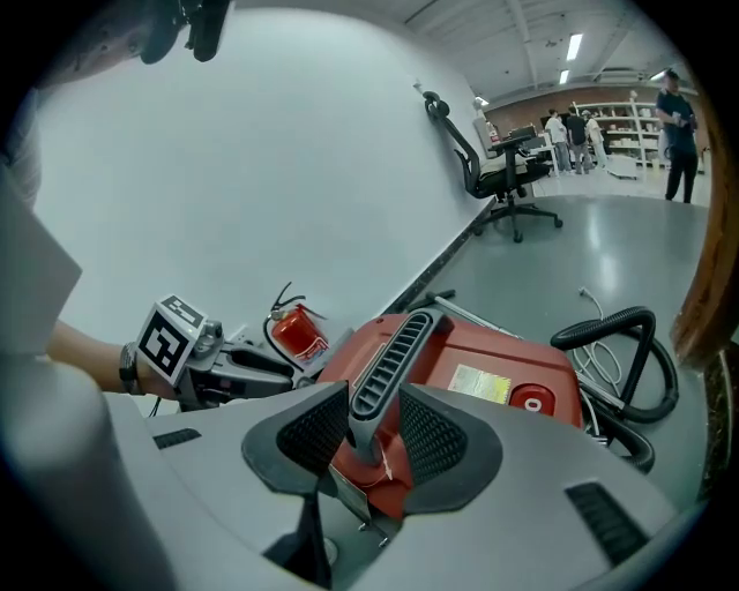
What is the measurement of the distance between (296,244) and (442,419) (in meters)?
0.65

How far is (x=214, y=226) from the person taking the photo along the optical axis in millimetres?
416

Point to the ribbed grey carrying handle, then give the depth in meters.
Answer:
(393, 358), 0.132 meters

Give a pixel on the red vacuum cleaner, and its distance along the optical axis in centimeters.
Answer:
(508, 371), 11.2 centimeters

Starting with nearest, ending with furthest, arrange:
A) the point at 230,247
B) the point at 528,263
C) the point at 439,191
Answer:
the point at 230,247
the point at 528,263
the point at 439,191

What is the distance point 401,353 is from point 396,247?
2.598 ft

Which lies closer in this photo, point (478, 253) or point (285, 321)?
point (285, 321)

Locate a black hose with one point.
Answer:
(641, 359)

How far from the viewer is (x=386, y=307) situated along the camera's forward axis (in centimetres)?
85.7

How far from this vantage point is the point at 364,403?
110 millimetres

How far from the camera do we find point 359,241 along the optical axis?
0.73 m

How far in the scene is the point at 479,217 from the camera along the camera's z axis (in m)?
1.39

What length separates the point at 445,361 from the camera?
15.0cm

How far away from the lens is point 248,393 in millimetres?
165

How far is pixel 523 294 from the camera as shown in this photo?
2.069 feet

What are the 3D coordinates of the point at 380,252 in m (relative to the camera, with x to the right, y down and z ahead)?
(0.044, -0.209, 0.802)

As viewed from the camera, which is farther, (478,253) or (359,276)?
(478,253)

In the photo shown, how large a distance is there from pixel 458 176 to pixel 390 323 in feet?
4.98

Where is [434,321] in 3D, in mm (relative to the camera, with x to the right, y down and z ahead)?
(54, 21, 143)

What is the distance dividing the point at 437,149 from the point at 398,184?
569 mm
